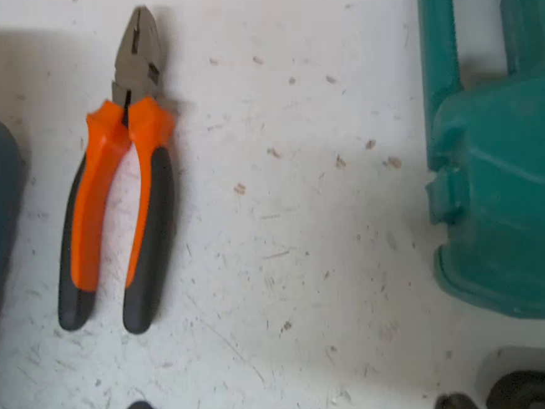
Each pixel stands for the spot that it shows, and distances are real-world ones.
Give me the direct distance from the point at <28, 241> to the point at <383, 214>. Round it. 19 cm
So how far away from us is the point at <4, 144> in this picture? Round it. 23 cm
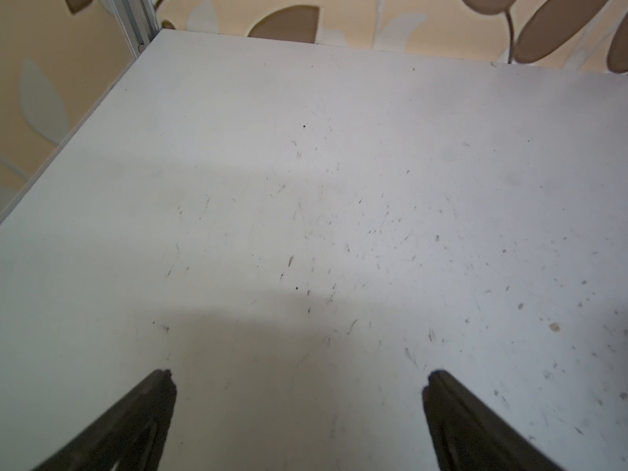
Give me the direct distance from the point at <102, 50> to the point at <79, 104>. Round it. 8 cm
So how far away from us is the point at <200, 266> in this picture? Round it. 17 cm
